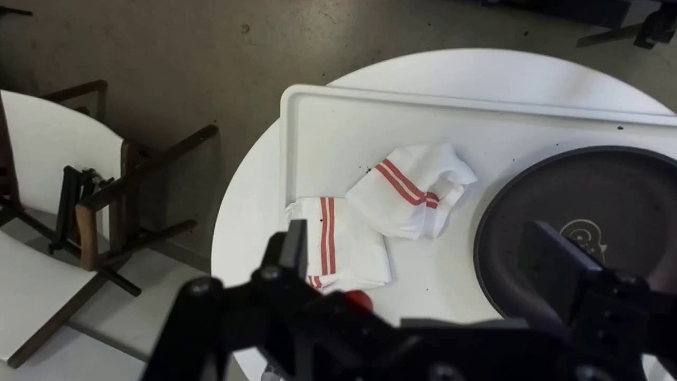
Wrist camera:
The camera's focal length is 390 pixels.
the towel seen at [408, 192] observed depth - 0.587 m
the towel seen at [408, 192] width estimate - 0.166 m
the black pan seen at [600, 189] observed depth - 0.562 m
